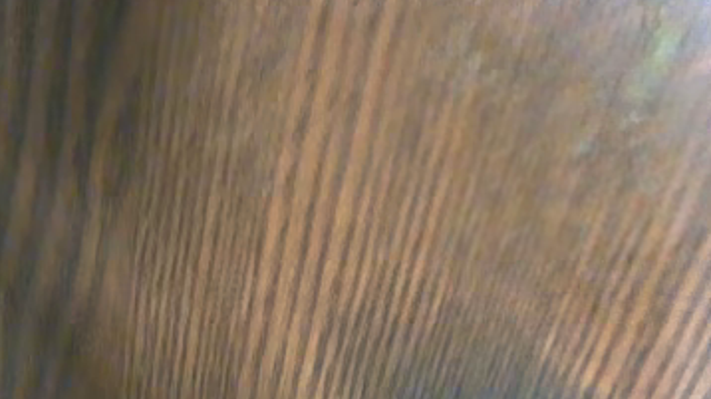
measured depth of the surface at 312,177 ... 9.0 cm
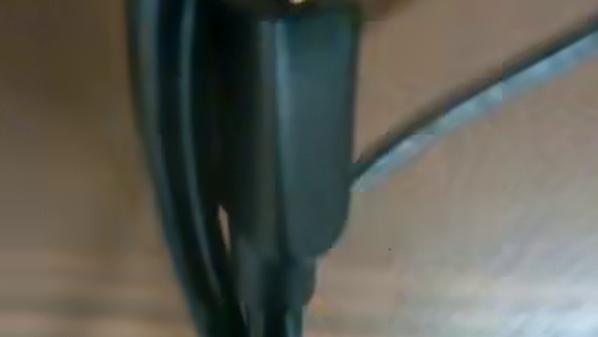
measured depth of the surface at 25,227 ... 15.0 cm
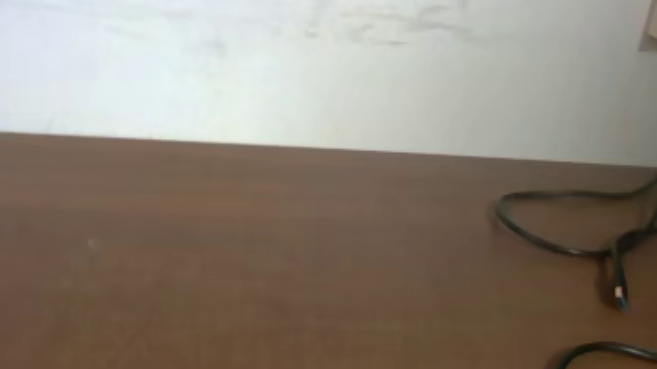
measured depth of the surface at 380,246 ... 46.3 cm
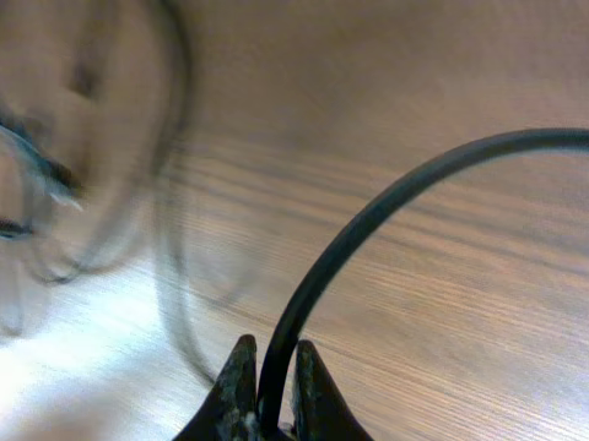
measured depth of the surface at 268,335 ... 25.4 cm
